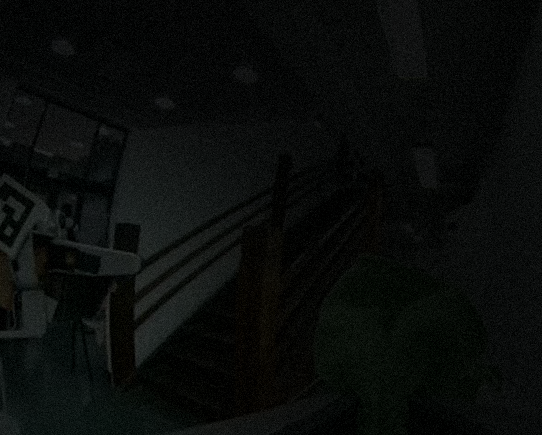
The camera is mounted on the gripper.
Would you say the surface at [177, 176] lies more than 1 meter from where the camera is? Yes.
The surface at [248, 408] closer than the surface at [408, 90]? Yes.
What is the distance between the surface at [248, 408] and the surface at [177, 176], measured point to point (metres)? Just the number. 2.05
